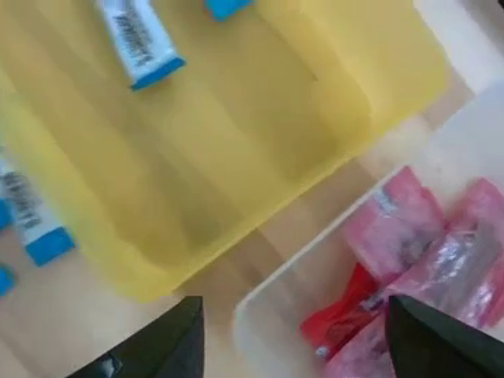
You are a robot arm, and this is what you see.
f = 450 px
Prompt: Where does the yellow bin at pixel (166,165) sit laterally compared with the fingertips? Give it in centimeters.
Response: 6.7 centimeters left, approximately.

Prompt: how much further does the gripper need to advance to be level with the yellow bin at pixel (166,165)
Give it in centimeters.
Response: 15.9 centimeters or so.

